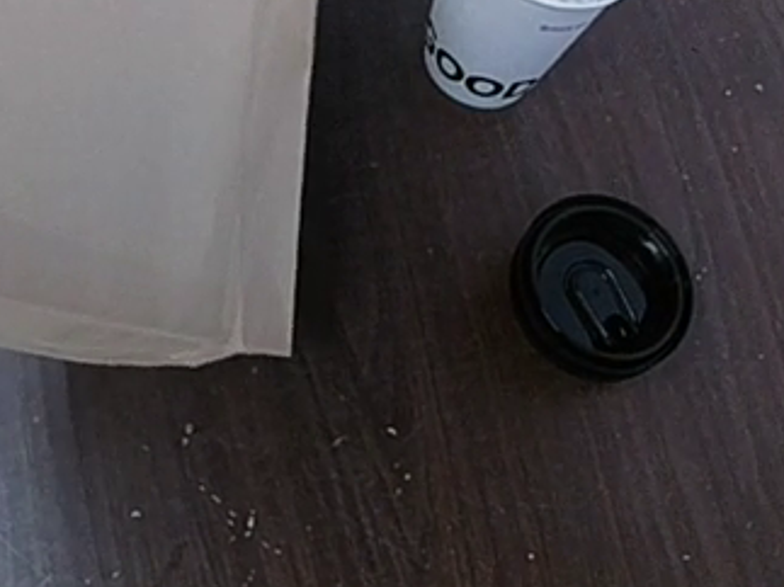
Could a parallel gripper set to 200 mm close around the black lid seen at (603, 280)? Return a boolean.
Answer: true
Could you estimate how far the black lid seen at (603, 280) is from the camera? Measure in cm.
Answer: approx. 38.9 cm
